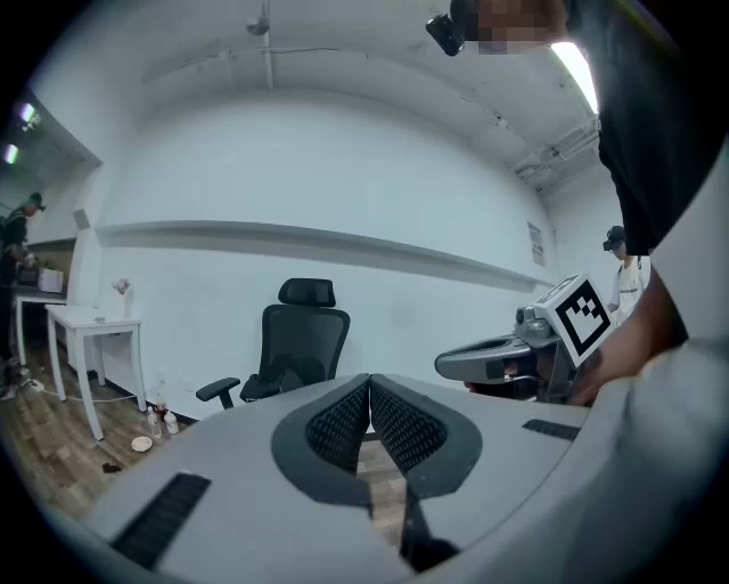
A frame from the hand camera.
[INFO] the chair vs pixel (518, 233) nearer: chair
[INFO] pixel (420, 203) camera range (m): 1.182
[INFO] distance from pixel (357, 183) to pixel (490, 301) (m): 1.588
